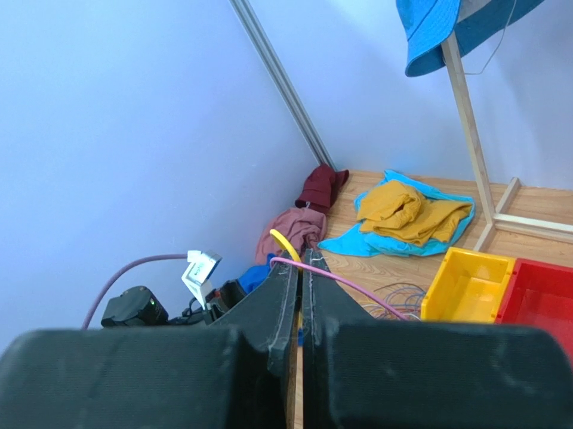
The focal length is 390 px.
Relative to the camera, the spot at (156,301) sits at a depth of 50.7 cm.
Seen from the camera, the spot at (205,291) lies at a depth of 52.9 cm.
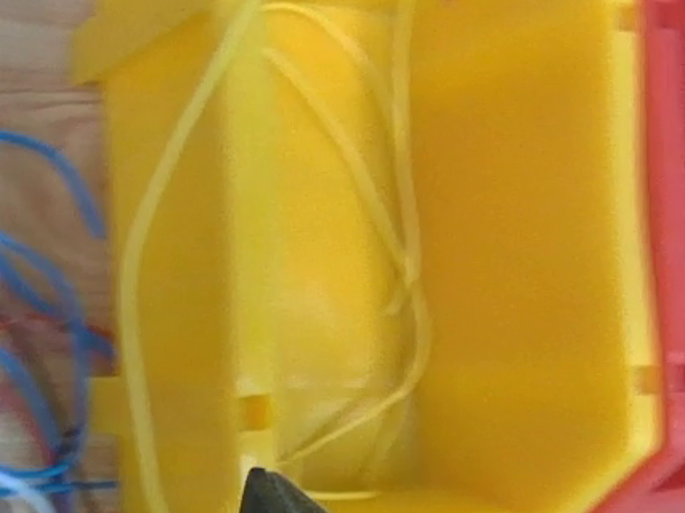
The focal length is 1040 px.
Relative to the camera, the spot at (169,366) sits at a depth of 22.7 cm.
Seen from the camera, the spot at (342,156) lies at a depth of 32.1 cm.
